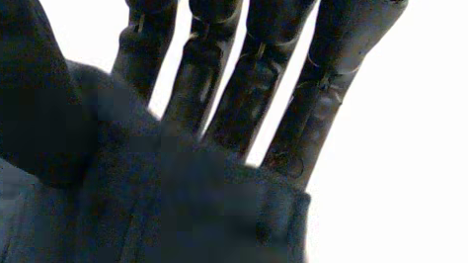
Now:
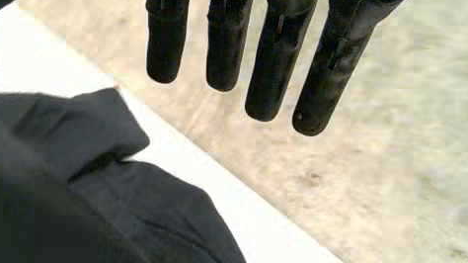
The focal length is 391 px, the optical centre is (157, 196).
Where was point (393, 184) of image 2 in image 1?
out of view
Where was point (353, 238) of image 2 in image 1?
out of view
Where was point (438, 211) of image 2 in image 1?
out of view
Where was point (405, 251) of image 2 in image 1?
out of view
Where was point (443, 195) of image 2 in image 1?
out of view
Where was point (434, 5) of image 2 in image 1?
out of view
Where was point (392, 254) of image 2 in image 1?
out of view
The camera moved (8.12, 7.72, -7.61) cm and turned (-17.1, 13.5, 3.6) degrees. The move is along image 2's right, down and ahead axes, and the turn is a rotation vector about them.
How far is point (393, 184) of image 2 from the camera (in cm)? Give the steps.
Match in image 1: out of view, so can't triangulate
Depth ≈ 52.1 cm
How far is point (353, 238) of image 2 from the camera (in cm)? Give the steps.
Match in image 1: out of view, so can't triangulate
Depth ≈ 56.3 cm
